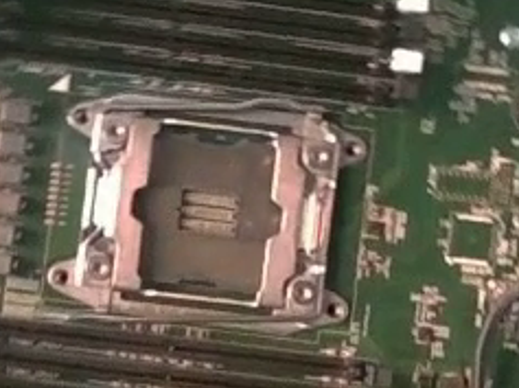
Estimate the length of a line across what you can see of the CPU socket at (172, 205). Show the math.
Real span ≈ 8.4 cm
Opposite edges: (86, 198), (330, 220)
Apparent span = √((330 − 86)² + (220 − 198)²) = 245 px
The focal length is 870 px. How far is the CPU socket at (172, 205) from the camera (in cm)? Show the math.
Depth = focal length × real span / apparent span = 870 × 8.4 / 245 = 29.8 cm
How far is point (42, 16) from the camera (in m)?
0.30
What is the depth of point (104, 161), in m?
0.30
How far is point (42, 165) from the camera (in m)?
0.30
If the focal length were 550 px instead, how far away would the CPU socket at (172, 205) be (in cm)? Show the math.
Depth = focal length × real span / apparent span = 550 × 8.4 / 245 = 18.9 cm
